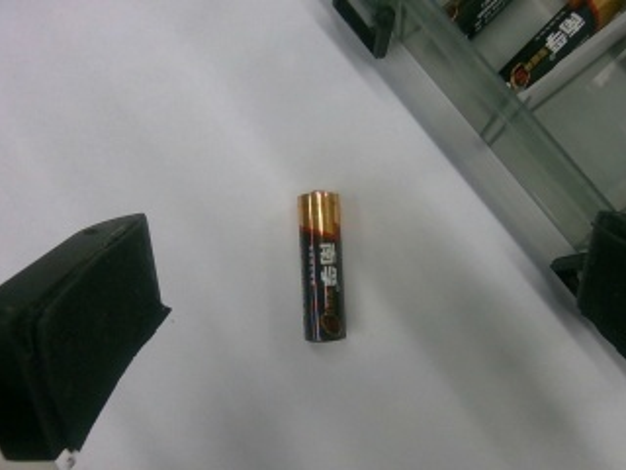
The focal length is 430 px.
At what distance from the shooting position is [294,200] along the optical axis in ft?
0.51

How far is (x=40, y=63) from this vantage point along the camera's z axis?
0.18 meters

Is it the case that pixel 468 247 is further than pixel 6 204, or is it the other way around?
pixel 6 204

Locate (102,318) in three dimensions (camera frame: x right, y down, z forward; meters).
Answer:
(-0.034, 0.013, 0.070)

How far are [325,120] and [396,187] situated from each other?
3.6 cm

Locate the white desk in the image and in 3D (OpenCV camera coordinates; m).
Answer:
(118,116), at (-0.075, -0.046, 0.169)

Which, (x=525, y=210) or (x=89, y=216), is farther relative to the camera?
(x=89, y=216)

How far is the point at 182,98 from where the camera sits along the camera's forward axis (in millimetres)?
165

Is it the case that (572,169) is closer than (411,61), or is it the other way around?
(572,169)

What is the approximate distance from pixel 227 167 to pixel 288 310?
5.7cm

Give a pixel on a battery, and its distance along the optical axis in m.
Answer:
(321, 265), 0.139 m

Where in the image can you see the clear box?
(546, 108)

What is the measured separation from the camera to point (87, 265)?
6.7cm

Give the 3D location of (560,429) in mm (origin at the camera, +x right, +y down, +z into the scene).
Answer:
(83, 65, 137)

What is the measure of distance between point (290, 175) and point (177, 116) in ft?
0.17

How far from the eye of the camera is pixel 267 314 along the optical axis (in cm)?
15.5

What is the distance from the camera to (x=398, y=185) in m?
0.15

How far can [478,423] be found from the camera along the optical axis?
0.14m

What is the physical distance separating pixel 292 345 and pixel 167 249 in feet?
0.19

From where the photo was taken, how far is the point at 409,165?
149mm
